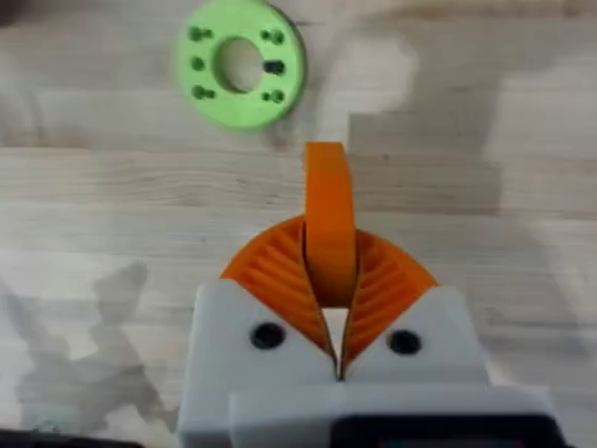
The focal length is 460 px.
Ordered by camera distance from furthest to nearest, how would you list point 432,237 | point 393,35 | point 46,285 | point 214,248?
point 46,285 > point 214,248 > point 432,237 > point 393,35

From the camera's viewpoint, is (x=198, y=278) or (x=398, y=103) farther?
(x=198, y=278)

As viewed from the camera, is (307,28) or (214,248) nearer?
(307,28)

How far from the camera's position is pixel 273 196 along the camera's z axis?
1.193 feet

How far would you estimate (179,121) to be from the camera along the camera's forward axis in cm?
35.9

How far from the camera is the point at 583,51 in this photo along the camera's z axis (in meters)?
0.292

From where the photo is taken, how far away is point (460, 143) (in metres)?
0.325

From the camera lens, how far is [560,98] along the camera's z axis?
0.996 ft

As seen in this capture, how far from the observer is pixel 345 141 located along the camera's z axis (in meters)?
0.340

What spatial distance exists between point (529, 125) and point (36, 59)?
37.4cm

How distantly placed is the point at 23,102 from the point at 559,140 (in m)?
0.413

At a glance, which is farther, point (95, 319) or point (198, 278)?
point (95, 319)

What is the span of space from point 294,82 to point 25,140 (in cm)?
23.4

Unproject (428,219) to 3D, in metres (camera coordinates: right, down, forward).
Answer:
(0.101, -0.003, 0.346)

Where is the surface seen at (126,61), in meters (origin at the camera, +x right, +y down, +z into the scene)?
(-0.130, -0.123, 0.352)

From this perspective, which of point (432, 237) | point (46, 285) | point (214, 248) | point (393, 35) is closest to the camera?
point (393, 35)

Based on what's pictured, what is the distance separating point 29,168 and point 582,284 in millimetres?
457

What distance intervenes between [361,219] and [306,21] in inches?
5.93

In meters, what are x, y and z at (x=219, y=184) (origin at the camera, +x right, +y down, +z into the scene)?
(-0.063, -0.031, 0.369)

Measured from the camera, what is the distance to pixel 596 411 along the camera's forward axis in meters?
0.363

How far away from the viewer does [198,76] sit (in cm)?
32.6

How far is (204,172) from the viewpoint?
368mm

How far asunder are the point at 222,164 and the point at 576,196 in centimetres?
26.9
